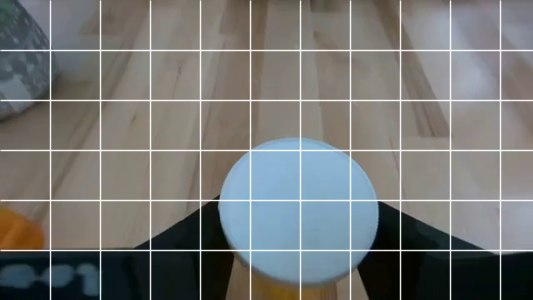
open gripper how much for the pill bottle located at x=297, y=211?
I'd estimate 4.4 centimeters.
